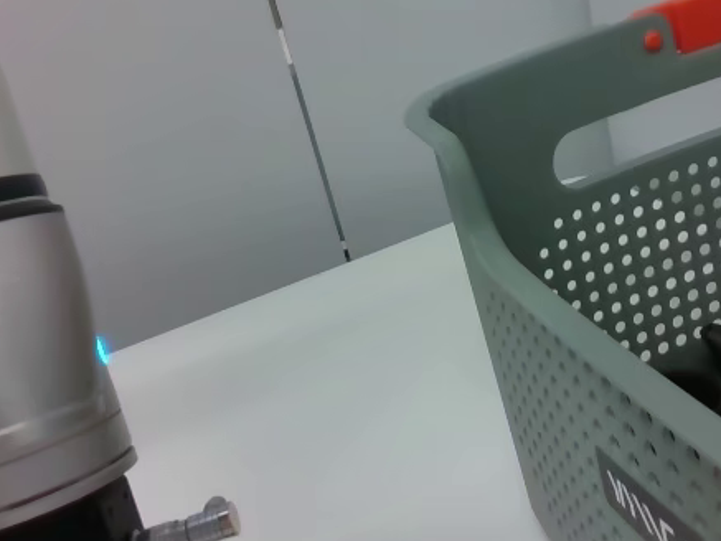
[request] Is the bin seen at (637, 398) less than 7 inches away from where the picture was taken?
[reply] No
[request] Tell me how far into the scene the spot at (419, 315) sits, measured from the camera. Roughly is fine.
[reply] About 25 inches
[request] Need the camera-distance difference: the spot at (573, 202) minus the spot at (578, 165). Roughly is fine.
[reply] About -16 inches
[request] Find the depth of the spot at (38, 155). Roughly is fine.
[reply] About 29 inches
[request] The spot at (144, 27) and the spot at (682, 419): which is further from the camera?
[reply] The spot at (144, 27)
